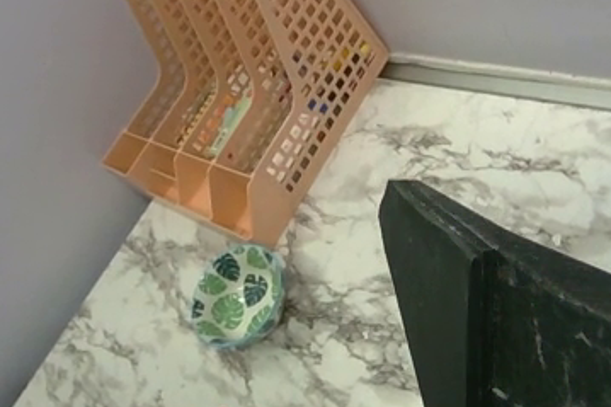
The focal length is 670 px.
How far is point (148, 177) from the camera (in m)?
0.98
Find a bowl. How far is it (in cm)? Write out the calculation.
Pixel: (235, 312)
Endpoints: (236, 246), (236, 348)
Size in the image = 348 − 246 = 102 px
Actual size ≈ 11.4 cm
Depth = focal length × actual size / size in the image = 670 × 11.4 / 102 = 74.9 cm
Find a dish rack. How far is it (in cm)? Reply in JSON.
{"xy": [296, 65], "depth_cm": 81.0}
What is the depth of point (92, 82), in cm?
101.4
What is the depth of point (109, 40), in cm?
102.1
